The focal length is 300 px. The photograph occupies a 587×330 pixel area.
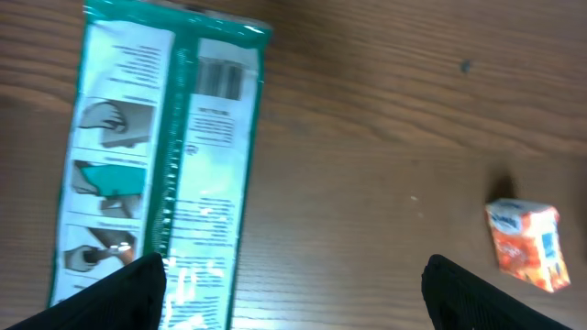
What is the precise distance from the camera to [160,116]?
0.225 meters

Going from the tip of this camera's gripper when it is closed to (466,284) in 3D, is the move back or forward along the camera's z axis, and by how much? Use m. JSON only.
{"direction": "back", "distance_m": 0.023}

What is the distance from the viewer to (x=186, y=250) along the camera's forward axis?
0.231 m

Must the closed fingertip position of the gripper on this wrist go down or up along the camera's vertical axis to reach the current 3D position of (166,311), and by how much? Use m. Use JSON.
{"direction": "down", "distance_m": 0.080}

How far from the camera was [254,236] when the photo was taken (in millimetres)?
259

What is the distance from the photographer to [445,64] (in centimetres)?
29.4

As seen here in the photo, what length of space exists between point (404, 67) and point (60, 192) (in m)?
0.314

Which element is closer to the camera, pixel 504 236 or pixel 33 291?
pixel 33 291

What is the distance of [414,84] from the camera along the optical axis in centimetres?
28.7

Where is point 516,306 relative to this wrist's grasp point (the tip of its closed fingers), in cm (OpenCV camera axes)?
(4.7, -0.4, -3.4)

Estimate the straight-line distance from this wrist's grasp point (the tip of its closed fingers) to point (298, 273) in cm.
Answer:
18.4

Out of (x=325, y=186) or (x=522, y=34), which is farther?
(x=522, y=34)

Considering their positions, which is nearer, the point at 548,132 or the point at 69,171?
the point at 69,171

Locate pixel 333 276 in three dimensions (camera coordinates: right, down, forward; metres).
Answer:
(0.035, 0.102, 0.274)

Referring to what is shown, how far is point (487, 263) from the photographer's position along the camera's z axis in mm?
307

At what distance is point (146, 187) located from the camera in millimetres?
223

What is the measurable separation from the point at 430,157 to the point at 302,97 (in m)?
0.140

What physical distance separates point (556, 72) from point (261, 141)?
0.329 metres

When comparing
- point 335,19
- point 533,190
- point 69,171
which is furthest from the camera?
point 533,190

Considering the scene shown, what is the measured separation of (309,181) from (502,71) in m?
0.234

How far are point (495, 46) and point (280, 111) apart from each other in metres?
0.237

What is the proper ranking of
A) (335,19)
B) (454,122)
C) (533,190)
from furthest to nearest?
1. (533,190)
2. (454,122)
3. (335,19)

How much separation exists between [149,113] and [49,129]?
8.0 centimetres

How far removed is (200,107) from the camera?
231 mm

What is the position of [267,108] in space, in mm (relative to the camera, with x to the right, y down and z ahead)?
(-25, -49, 260)

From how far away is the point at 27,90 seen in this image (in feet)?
0.732

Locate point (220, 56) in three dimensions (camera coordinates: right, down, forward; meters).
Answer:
(-0.060, -0.086, 0.235)
